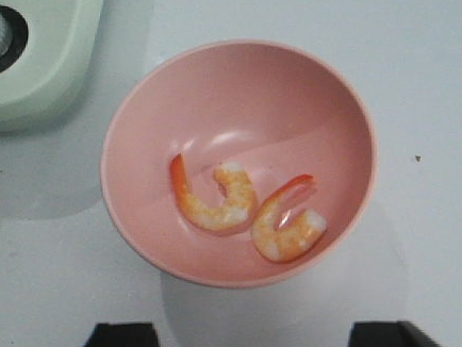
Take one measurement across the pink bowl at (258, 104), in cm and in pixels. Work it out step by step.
Actual size ≈ 13.4 cm
Edges: (101, 163), (375, 163)
Size in pixels = 375 - 101 = 274 px
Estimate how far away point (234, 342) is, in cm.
28.2
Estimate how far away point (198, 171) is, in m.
0.311
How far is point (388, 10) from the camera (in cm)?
35.7
